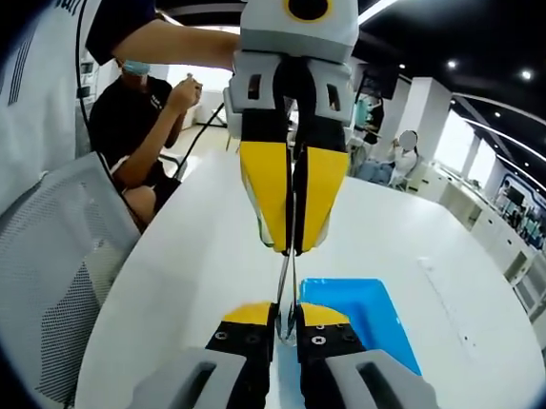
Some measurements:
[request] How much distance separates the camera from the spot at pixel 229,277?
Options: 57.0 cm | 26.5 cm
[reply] 26.5 cm
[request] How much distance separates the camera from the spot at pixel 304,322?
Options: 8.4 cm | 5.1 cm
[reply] 8.4 cm
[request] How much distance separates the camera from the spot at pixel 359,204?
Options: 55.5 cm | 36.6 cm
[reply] 55.5 cm
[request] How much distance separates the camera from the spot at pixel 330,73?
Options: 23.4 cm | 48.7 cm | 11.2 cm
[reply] 11.2 cm
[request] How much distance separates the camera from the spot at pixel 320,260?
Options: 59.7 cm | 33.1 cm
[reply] 33.1 cm
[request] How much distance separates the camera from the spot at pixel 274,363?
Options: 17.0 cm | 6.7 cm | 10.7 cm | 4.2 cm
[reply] 17.0 cm
